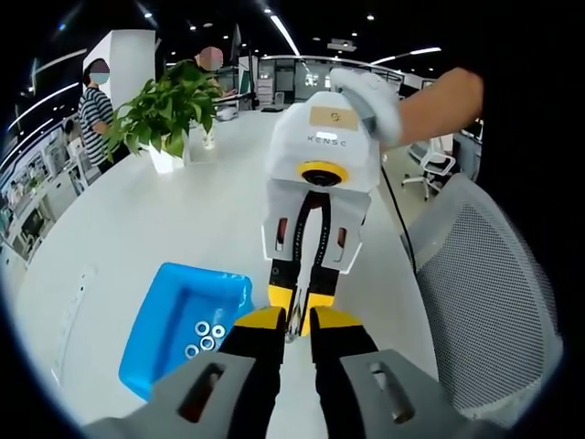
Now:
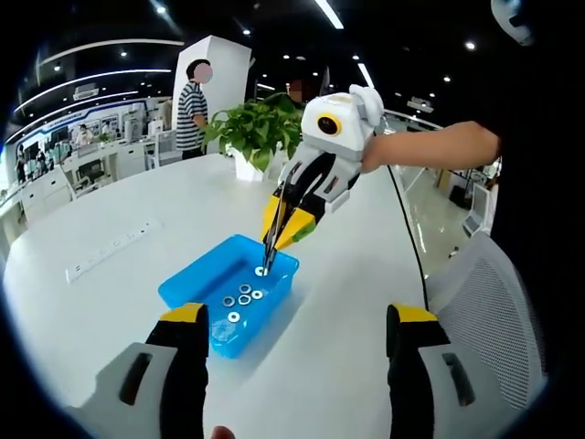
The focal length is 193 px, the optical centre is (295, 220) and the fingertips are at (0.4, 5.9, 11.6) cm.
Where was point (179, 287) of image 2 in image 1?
[136, 358]
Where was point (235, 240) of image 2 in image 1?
[168, 269]
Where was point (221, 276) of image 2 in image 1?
[172, 320]
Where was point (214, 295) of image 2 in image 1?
[174, 350]
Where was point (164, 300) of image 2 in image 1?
[129, 387]
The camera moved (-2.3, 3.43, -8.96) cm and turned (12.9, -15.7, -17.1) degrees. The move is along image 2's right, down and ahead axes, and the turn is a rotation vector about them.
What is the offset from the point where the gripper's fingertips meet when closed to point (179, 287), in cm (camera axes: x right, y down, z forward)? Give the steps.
In image 1: (136, 358)
Lens distortion: too large to triangulate
Estimated depth ≈ 21.2 cm
Right of the camera ≈ -15.4 cm
Down from the camera ≈ 9.0 cm
Offset = (right, down, depth) - fingertips = (-15.4, 9.0, 21.2) - (0.4, 5.9, 11.6) = (-15.8, 3.1, 9.6) cm
Would closing now pinch that exact spot? no
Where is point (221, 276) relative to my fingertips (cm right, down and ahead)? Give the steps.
In image 1: (172, 320)
Lens distortion: too large to triangulate
Estimated depth ≈ 28.3 cm
Right of the camera ≈ -11.8 cm
Down from the camera ≈ 9.0 cm
Offset = (right, down, depth) - fingertips = (-11.8, 9.0, 28.3) - (0.4, 5.9, 11.6) = (-12.2, 3.1, 16.7) cm
Would closing now pinch that exact spot? no
